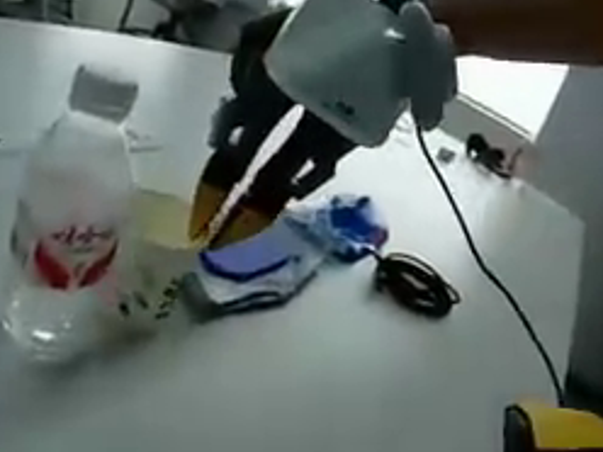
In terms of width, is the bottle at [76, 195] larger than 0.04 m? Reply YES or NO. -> YES
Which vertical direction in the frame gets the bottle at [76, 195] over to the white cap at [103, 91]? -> up
